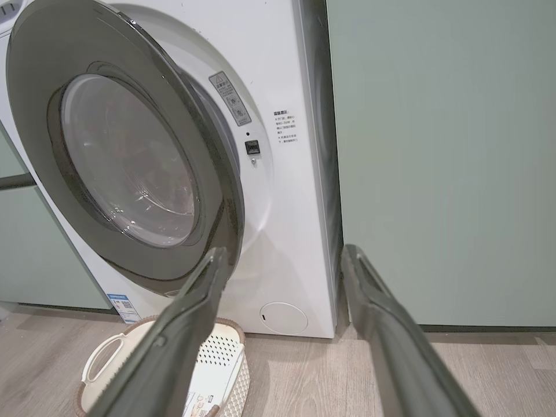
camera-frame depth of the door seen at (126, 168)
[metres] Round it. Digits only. 0.55
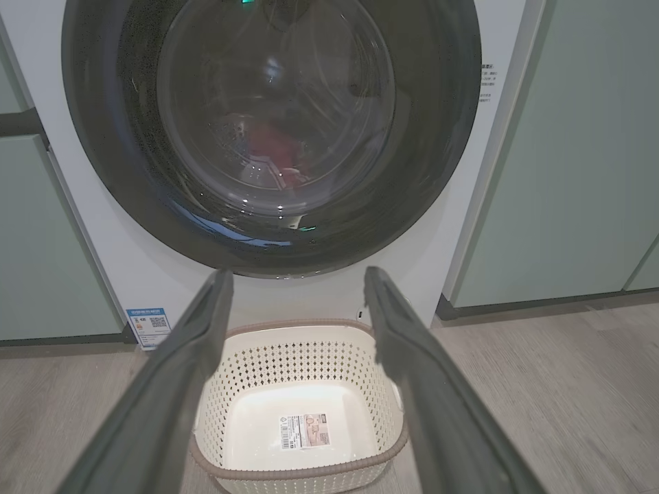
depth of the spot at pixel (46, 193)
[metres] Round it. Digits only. 0.44
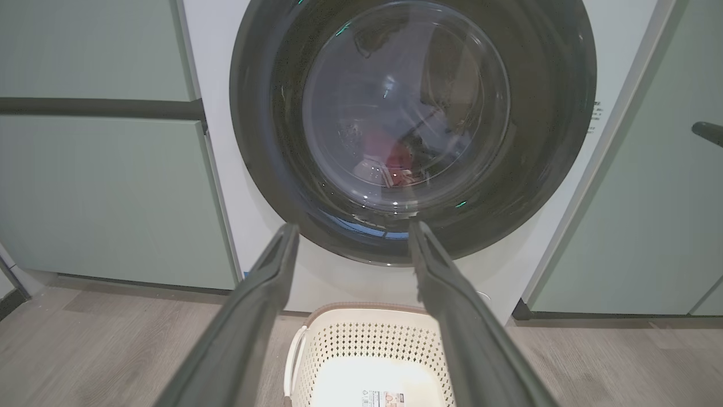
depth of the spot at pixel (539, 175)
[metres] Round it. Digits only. 0.41
